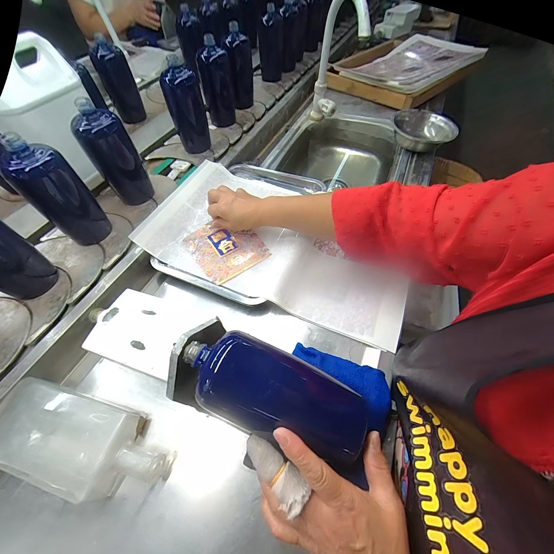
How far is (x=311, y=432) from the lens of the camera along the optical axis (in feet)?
0.75

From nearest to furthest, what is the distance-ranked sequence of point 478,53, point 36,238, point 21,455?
1. point 21,455
2. point 36,238
3. point 478,53

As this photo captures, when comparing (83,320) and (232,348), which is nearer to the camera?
(232,348)

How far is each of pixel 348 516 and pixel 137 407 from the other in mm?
293

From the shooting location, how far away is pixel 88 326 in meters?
0.39

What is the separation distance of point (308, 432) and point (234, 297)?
231 mm

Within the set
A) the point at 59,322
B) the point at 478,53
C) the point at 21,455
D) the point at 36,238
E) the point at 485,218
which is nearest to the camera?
the point at 485,218

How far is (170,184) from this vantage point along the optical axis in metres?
0.58

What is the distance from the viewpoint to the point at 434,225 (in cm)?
26.3

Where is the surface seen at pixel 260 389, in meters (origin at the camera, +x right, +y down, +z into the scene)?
(-0.017, 0.111, 0.240)

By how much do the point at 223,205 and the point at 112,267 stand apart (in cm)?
23.1

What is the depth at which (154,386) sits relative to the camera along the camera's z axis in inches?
14.01

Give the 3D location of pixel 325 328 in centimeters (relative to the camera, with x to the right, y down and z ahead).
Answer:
(7.7, 8.2, 39.0)

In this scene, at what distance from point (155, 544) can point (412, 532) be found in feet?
0.87

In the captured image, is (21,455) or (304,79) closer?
(21,455)

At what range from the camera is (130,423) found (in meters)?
0.31

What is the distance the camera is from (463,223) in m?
0.24

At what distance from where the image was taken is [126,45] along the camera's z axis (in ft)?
4.10

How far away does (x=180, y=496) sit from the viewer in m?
0.29

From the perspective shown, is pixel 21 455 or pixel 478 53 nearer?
pixel 21 455

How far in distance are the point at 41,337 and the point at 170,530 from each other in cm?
32.2

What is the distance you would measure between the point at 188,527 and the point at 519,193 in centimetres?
46.3

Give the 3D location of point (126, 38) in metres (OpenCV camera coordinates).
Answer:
(-0.787, -1.246, 1.269)
